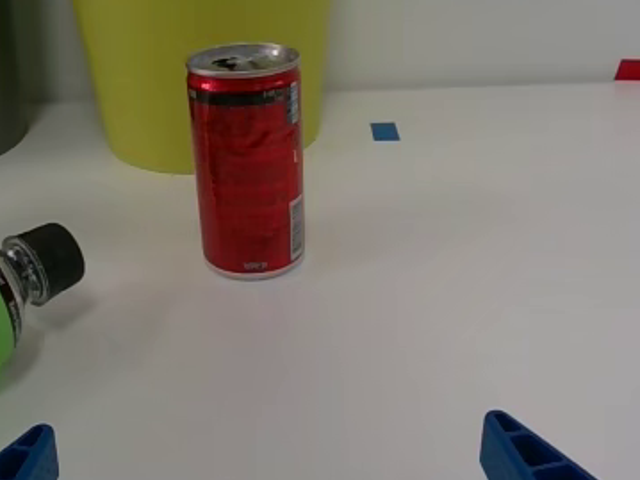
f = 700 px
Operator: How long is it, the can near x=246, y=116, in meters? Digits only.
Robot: 0.112
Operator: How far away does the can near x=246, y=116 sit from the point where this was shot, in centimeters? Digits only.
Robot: 30.1
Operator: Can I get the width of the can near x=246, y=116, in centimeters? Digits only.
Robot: 4.9
